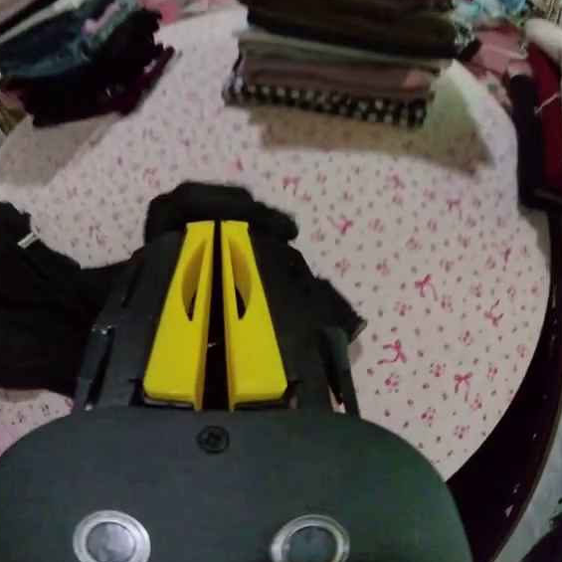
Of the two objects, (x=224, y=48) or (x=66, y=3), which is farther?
(x=224, y=48)

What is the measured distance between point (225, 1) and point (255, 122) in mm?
1265

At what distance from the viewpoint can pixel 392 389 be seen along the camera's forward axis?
0.315 m

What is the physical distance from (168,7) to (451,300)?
206.2 cm

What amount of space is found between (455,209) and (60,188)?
2.446ft

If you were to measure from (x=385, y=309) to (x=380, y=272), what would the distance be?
49mm

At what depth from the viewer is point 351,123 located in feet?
1.500

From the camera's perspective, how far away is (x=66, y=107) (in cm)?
48.5

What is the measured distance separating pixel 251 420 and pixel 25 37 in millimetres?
783

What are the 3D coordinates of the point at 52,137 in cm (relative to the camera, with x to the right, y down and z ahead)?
(-61.0, -37.3, 51.0)

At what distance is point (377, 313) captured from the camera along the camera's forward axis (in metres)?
0.346

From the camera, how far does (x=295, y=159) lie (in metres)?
0.432

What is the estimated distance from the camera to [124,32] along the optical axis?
0.401 m

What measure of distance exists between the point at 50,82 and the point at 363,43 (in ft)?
2.378

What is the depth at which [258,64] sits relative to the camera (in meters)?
0.403

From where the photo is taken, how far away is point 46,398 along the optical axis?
304 millimetres

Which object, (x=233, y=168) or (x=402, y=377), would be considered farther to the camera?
(x=233, y=168)

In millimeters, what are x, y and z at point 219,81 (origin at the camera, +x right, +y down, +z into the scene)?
(-124, -463, 530)

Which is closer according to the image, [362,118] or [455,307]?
[455,307]

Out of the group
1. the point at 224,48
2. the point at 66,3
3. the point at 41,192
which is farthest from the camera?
the point at 224,48

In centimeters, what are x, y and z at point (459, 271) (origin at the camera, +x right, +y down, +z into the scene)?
(24.9, -0.3, 35.8)

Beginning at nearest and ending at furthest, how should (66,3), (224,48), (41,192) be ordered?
(66,3), (41,192), (224,48)

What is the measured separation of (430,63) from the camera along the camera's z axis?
1.181 feet
